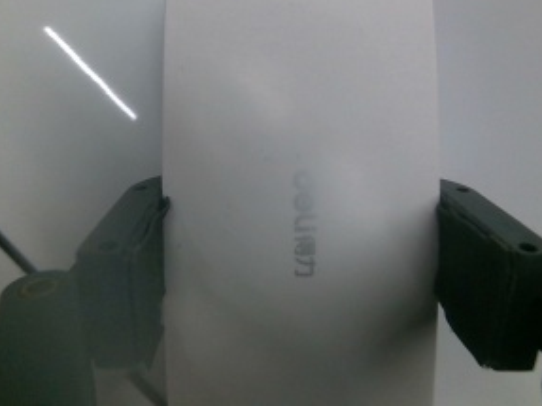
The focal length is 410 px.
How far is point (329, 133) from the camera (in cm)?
8.7
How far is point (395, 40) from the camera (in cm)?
8.8
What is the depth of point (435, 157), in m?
0.089
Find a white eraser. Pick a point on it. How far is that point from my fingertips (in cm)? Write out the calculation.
Where the fingertips would meet: pixel (290, 210), depth ≈ 11.2 cm
White eraser: pixel (301, 169), depth ≈ 8.6 cm
Forward = object depth - fingertip depth = 8.6 - 11.2 = -2.6 cm
Right of the fingertips ≈ 0.0 cm
Down from the fingertips ≈ -1.1 cm
Straight-line distance = √(forward² + right² + down²) = √((-2.6)² + 0.0² + (-1.1)²) = 2.8 cm
